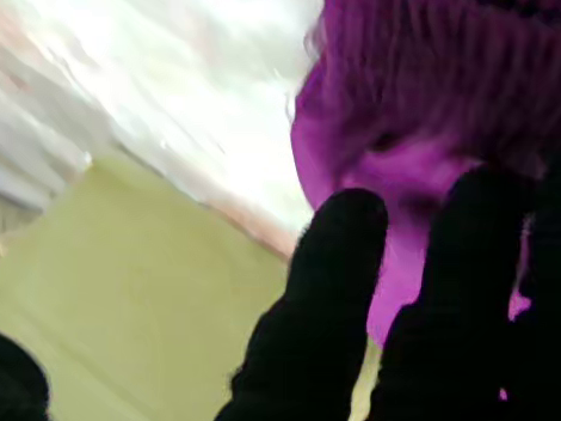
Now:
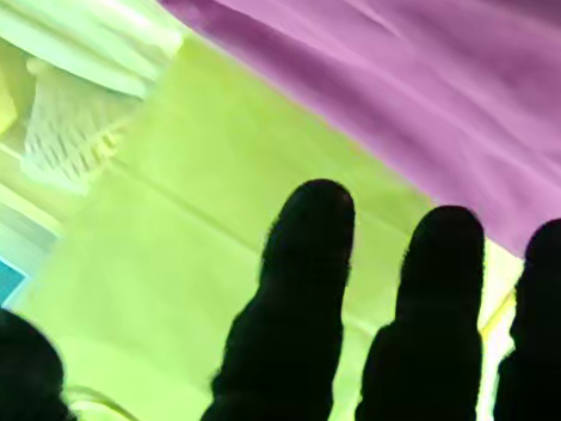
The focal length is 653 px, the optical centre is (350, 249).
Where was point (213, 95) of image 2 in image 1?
[109, 225]
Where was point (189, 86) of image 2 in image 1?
[85, 213]
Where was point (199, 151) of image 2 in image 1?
[84, 282]
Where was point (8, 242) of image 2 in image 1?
out of view
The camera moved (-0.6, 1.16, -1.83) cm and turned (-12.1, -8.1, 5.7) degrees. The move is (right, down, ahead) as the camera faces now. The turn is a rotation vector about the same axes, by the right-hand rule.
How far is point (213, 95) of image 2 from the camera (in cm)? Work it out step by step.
In image 1: (109, 225)
Lens distortion: small
Corrected for the turn = (109, 225) rotated by (12.1, 8.1, -5.7) degrees = (197, 107)
Disparity in x = 197 − 213 = -16 px
Pixels from centre = 197 − 350 = -153 px
Depth = (focal length × move right − pixels from centre × move ahead) ÷ disparity = (653 × (-0.6) − (-153) × (-1.83)) ÷ (-16) = (-391.8 − 279.99) ÷ (-16) = -671.79 ÷ (-16) = 42.0 cm
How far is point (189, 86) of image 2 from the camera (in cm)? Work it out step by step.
In image 1: (85, 213)
Lens distortion: small
Corrected for the turn = (85, 213) rotated by (12.1, 8.1, -5.7) degrees = (172, 98)
Disparity in x = 172 − 189 = -17 px
Pixels from centre = 172 − 350 = -178 px
Depth = (focal length × move right − pixels from centre × move ahead) ÷ disparity = (653 × (-0.6) − (-178) × (-1.83)) ÷ (-17) = (-391.8 − 325.74) ÷ (-17) = -717.54 ÷ (-17) = 42.2 cm
